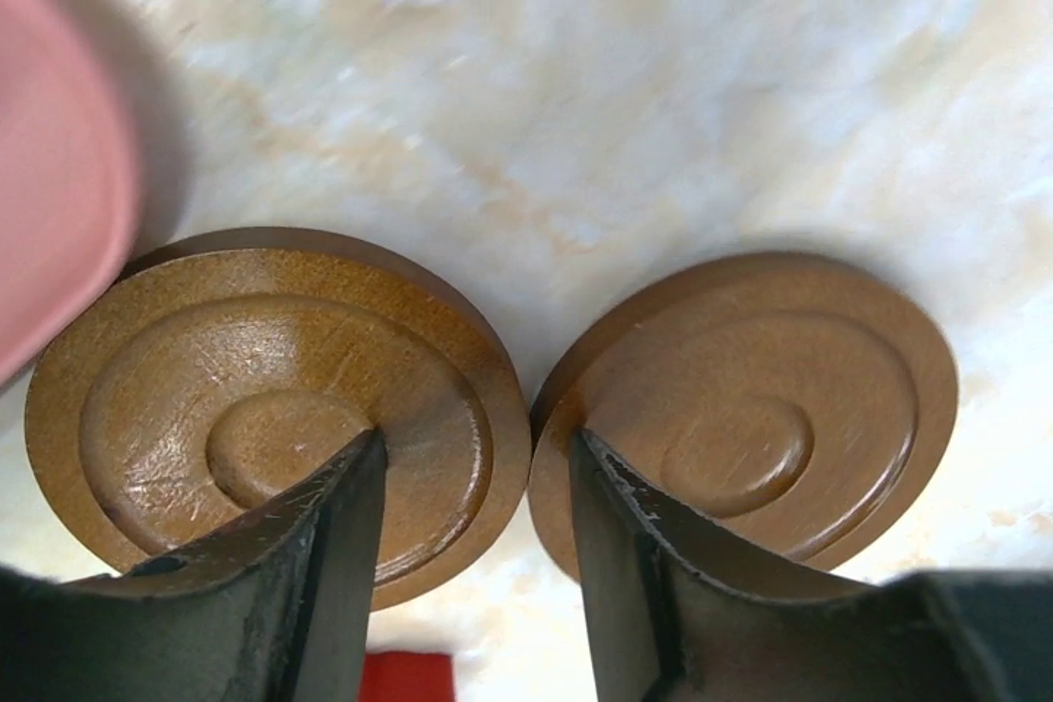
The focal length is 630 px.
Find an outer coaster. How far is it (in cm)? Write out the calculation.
Position in the image: (272, 340)
Edge pixels: (35, 373), (529, 447)
Apparent span = √((529 - 35)² + (447 - 373)²) = 500 px
Physical span ≈ 10.7 cm
Distance = focal length × physical span / apparent span = 630 × 10.7 / 500 = 13.5 cm
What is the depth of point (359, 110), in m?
0.115
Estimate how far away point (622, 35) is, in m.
0.114
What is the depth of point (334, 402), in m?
0.143
